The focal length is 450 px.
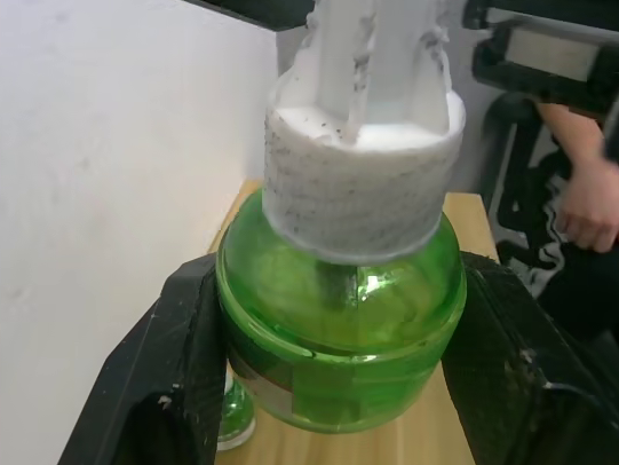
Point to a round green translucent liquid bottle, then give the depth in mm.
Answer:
(341,335), 64 mm

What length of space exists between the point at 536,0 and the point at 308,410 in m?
0.100

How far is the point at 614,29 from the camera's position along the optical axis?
0.095m

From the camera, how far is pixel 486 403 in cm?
6.9

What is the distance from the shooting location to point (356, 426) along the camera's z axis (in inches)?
3.32

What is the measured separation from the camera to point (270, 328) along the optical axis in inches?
2.63

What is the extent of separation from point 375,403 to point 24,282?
240 millimetres

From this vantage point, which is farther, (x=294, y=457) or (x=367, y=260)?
(x=294, y=457)

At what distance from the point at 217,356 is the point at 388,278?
31 mm

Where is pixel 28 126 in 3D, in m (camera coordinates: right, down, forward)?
(-0.157, -0.059, 0.244)

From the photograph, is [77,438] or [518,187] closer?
[77,438]

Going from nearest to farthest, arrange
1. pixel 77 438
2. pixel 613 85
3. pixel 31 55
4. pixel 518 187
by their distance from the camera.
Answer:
pixel 77 438, pixel 613 85, pixel 31 55, pixel 518 187

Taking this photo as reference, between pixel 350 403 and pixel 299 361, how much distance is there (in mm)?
15

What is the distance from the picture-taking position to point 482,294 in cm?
7.3

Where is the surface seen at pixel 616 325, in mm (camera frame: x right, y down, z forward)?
(557, 169, 829)

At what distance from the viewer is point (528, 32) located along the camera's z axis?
10.7 cm

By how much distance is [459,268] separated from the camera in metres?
0.073

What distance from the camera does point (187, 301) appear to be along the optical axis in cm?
7.0
